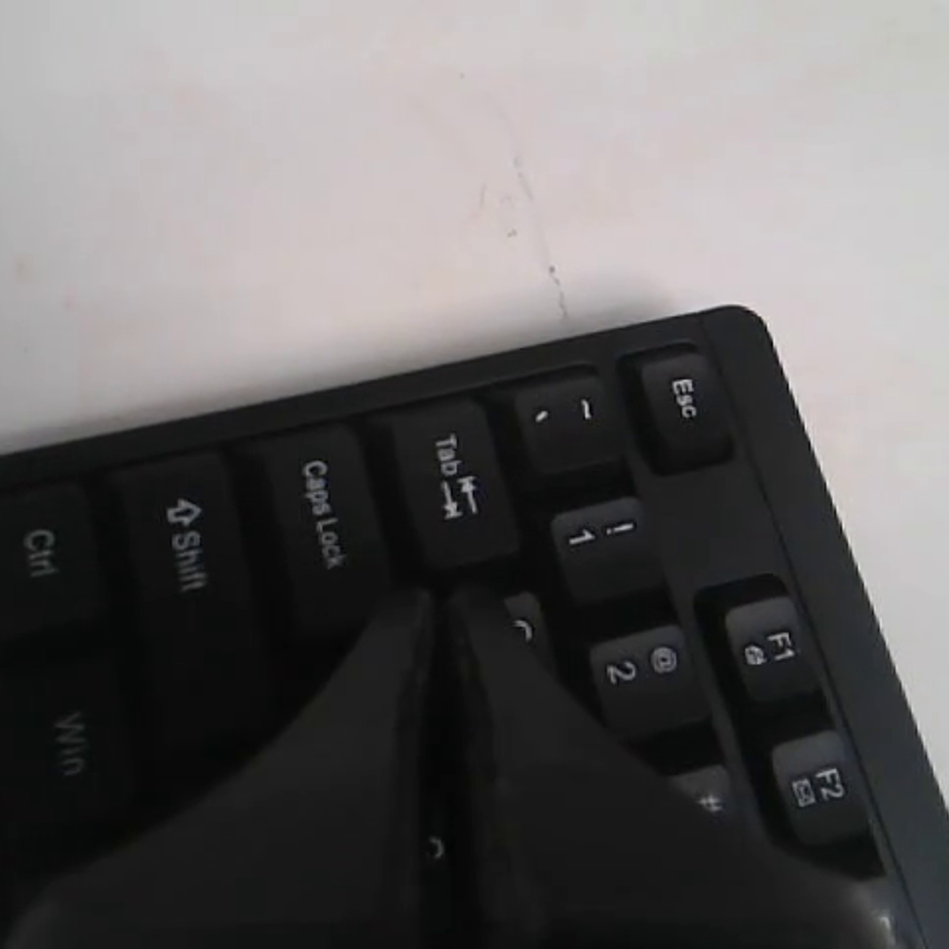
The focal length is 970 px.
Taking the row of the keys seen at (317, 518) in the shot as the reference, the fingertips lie below it.
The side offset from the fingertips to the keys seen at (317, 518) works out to 1.6cm to the left.
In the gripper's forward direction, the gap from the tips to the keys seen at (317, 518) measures 2.1cm.
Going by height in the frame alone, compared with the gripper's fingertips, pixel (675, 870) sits lower.
